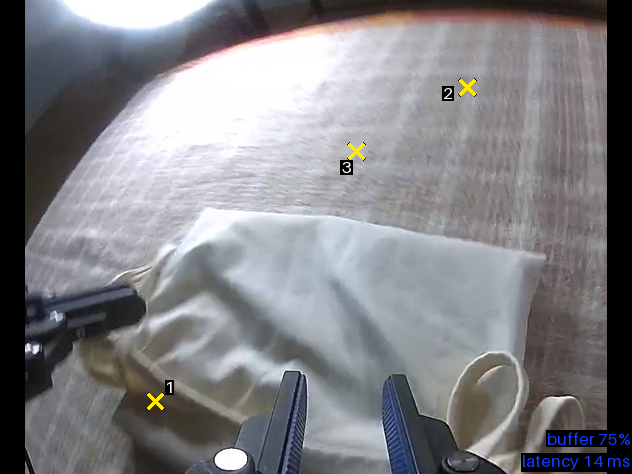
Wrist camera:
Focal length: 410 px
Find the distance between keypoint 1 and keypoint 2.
309 millimetres

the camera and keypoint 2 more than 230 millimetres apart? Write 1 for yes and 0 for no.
1

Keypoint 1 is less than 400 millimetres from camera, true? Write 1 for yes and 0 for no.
1

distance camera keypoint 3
285 millimetres

